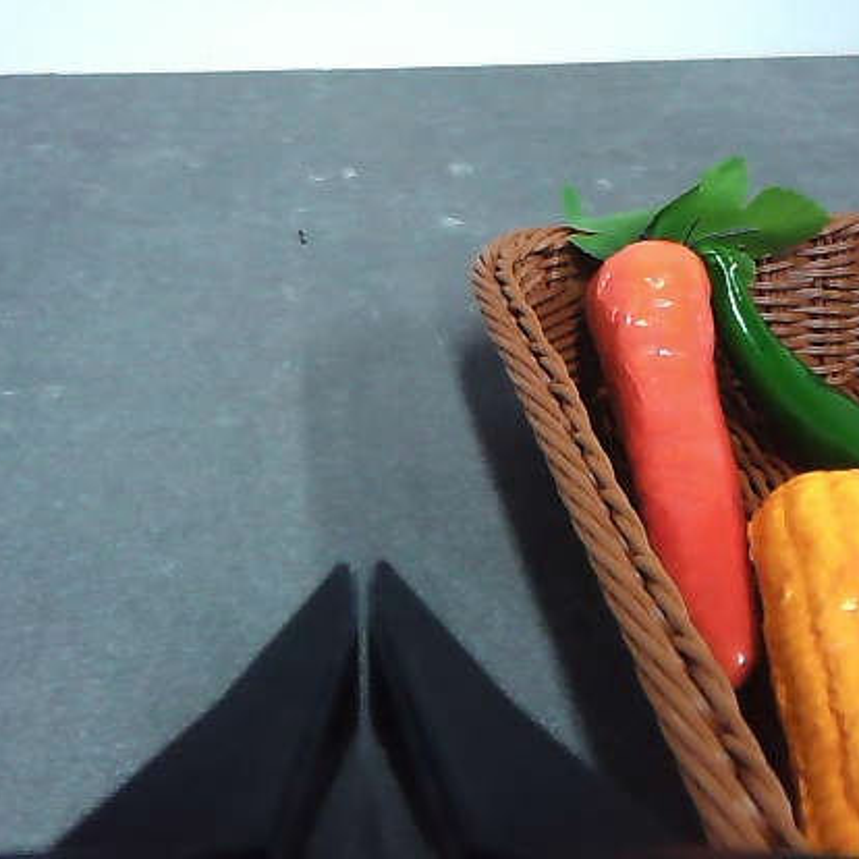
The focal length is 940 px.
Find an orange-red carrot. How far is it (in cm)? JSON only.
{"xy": [650, 314], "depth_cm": 29.1}
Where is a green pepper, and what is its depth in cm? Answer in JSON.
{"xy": [820, 422], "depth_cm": 29.4}
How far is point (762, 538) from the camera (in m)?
0.24
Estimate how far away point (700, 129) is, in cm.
61.4
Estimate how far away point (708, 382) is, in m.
0.28
